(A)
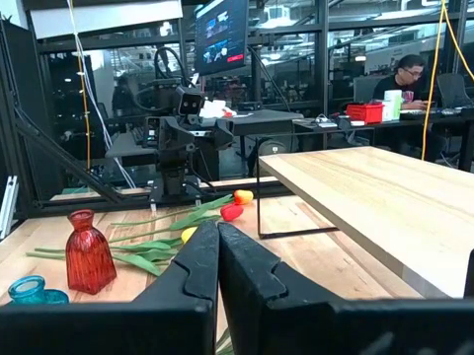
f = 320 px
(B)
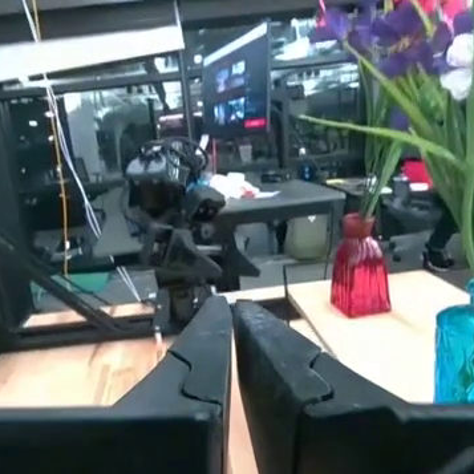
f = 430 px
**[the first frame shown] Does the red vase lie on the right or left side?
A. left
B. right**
A

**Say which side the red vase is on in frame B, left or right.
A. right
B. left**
A

